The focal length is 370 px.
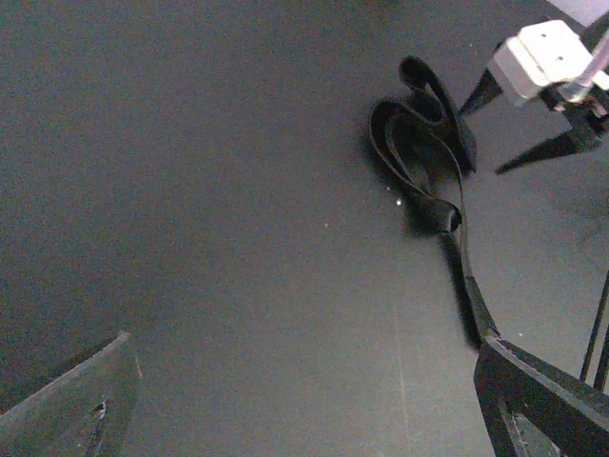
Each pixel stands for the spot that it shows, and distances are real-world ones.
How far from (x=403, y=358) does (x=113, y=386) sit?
25.9cm

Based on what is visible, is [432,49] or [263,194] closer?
[263,194]

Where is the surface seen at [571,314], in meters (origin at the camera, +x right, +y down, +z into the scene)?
(0.257, 0.080, 0.357)

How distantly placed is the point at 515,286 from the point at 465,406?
0.417 ft

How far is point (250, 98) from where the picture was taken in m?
0.367

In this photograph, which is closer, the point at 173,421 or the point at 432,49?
the point at 173,421

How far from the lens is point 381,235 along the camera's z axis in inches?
13.43

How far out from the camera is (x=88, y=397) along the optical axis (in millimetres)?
74

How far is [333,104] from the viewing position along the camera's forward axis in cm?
39.0

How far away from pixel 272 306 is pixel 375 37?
0.349 m

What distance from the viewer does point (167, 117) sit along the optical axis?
1.105ft

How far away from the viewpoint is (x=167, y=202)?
0.306 meters

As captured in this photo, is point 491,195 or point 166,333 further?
point 491,195

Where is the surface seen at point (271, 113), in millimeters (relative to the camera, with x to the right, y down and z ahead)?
(-33, -115, 366)

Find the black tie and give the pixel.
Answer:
(423,143)

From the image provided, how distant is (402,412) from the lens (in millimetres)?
284

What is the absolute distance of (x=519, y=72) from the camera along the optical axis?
252mm

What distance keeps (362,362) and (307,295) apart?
0.220 feet
